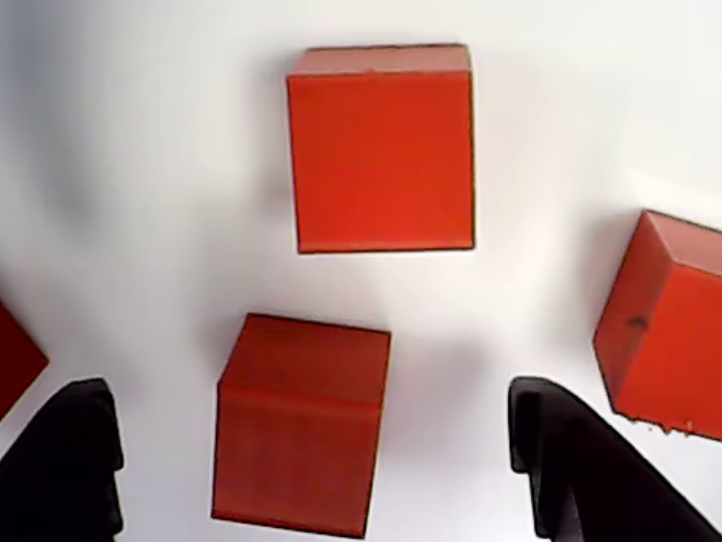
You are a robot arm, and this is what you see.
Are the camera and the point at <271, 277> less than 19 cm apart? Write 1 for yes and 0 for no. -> 1
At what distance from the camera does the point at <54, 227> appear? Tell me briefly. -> About 11.5 cm.
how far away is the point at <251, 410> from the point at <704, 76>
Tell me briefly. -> Looks like 7.1 cm.
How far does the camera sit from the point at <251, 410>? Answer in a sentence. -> Its depth is about 9.8 cm.
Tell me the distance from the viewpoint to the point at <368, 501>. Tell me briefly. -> Somewhere near 10.1 cm.
